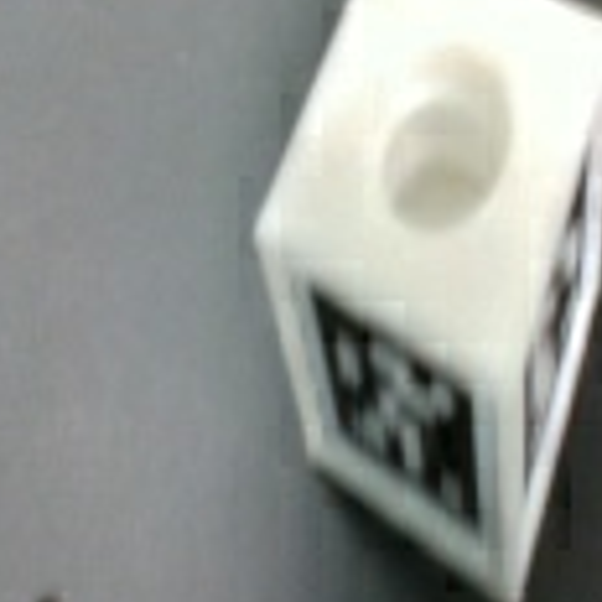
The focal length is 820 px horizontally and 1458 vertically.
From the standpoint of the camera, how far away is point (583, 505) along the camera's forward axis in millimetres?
101

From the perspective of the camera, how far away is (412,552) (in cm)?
10.4

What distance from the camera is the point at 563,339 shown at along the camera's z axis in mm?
94

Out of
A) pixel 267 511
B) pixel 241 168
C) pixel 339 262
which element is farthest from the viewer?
pixel 241 168

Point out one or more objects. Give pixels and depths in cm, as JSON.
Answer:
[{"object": "small white block", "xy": [448, 241], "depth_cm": 8.2}]

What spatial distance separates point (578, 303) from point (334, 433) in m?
0.03

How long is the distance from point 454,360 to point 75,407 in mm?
66

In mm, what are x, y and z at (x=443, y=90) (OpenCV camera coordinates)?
(16, -13, 90)

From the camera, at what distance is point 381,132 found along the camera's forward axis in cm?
8.8

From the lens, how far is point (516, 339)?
7.6 centimetres

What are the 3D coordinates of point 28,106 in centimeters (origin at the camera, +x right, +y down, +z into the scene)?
(-4.7, -1.9, 14.6)

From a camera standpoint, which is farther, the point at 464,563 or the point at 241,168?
the point at 241,168

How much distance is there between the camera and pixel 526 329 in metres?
0.08

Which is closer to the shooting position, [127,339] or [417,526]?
[417,526]

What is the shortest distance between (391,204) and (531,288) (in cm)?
1.8

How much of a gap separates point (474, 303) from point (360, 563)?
0.03 metres

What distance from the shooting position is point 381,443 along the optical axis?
0.317ft

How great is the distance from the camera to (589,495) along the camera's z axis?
0.331 ft
